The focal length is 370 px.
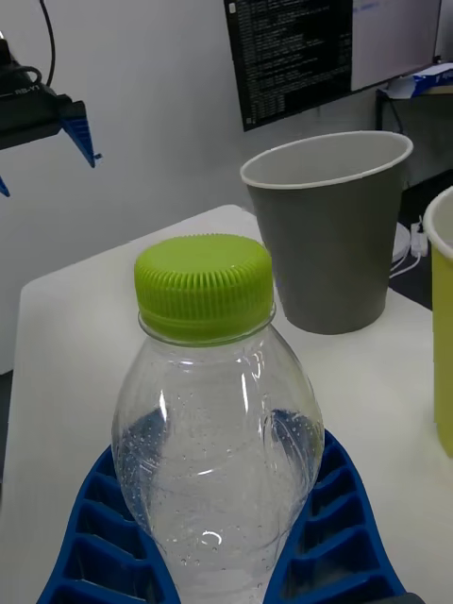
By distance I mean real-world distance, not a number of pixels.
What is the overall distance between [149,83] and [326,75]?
766 mm

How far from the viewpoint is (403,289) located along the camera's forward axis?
173.0 centimetres

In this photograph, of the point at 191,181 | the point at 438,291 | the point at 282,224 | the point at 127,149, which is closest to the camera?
the point at 438,291

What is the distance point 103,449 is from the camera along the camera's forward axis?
1.482 ft

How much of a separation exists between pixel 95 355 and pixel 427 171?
2714 mm

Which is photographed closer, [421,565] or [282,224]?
[421,565]

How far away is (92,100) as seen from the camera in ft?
5.012

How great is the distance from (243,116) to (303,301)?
48.92 inches

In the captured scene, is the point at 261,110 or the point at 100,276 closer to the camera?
the point at 100,276

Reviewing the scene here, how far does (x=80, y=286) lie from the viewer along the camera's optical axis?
2.758ft

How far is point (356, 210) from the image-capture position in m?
0.401

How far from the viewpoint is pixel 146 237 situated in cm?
99.9

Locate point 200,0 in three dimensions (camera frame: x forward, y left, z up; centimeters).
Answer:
(153.7, 9.2, 127.8)

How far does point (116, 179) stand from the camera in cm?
168.7

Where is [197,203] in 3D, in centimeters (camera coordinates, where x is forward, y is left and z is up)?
(190.4, 12.7, 52.1)

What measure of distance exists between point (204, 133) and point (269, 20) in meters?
0.530

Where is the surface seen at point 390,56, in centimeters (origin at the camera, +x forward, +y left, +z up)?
(171.6, -78.5, 116.6)

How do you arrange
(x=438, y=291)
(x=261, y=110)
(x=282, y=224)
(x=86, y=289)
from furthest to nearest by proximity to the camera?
1. (x=261, y=110)
2. (x=86, y=289)
3. (x=282, y=224)
4. (x=438, y=291)

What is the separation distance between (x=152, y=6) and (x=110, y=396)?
1643mm

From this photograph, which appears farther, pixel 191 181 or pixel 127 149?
pixel 191 181

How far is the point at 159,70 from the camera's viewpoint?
1578 mm

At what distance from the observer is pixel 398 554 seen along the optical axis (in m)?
0.298

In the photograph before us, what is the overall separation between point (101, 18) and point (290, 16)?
0.732 metres
